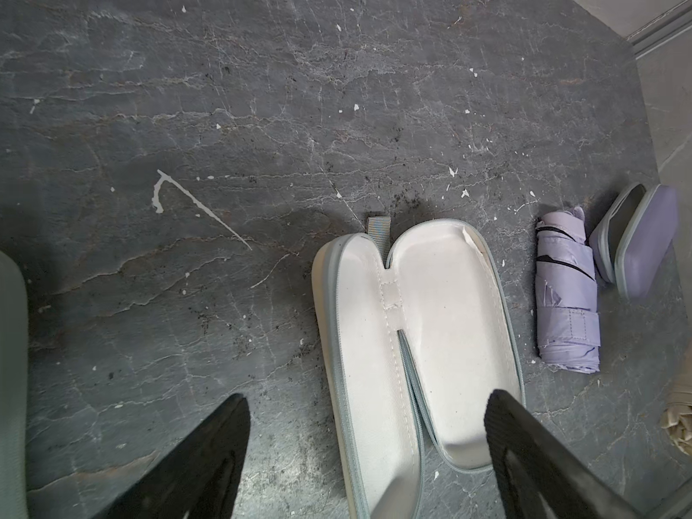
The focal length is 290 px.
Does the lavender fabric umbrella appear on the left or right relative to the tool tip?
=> right
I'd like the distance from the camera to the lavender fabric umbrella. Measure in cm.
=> 30 centimeters
